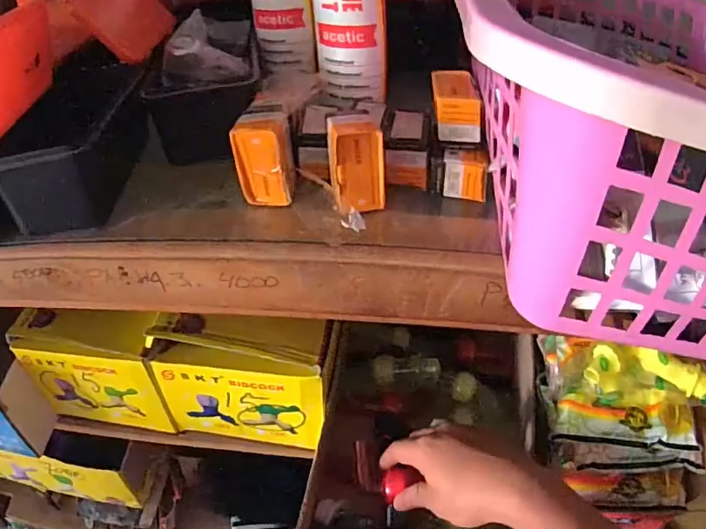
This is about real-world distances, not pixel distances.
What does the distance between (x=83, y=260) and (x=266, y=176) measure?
0.125 meters

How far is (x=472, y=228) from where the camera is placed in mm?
321

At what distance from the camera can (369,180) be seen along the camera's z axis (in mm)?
310

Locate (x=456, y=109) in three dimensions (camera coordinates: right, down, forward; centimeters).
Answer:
(6.5, -9.5, 31.3)

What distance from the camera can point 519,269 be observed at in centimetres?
24.8

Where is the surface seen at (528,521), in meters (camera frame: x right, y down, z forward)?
(0.122, 0.159, 0.309)

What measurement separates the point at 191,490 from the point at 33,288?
0.451 m

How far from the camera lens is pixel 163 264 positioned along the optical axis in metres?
0.304

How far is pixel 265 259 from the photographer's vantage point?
0.300 meters

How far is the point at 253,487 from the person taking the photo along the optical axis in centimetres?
64.4

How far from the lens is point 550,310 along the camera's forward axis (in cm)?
23.9

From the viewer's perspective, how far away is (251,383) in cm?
43.5

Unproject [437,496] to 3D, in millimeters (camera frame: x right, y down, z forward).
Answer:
(66, 161, 354)

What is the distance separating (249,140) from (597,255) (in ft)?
0.627

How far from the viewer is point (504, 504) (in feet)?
1.050
